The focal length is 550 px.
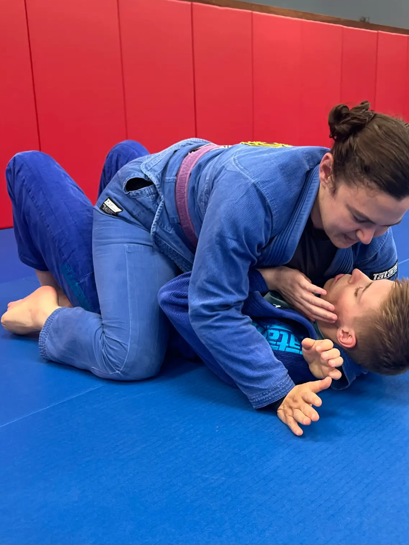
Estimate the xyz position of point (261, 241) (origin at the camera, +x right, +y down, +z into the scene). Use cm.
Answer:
(11, -6, 104)

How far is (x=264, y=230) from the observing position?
1035 millimetres

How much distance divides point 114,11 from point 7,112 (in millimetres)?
857

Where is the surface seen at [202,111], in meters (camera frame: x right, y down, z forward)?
(-0.01, -1.06, 3.56)

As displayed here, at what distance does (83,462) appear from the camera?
0.98m

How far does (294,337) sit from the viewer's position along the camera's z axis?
1181 millimetres

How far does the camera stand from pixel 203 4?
3.43m

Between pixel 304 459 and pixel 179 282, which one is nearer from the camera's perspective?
pixel 304 459

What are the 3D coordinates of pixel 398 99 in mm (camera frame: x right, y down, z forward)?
(1893, -1692, 5285)

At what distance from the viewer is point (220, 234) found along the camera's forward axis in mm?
1010

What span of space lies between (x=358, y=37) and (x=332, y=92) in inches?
23.5

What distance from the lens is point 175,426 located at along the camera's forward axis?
1083 mm

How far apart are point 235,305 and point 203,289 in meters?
0.07

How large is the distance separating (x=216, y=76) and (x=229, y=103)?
212 millimetres

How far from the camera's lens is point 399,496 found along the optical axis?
885 mm

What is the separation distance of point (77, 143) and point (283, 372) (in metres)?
2.25

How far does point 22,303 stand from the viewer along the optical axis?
1.50m

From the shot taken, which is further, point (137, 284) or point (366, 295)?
point (137, 284)

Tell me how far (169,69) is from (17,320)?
7.53 ft

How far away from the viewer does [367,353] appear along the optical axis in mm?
1076

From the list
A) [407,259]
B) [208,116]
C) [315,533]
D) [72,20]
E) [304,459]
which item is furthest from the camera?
[208,116]

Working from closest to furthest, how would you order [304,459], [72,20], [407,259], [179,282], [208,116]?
[304,459], [179,282], [407,259], [72,20], [208,116]

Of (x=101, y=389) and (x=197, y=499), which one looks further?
(x=101, y=389)
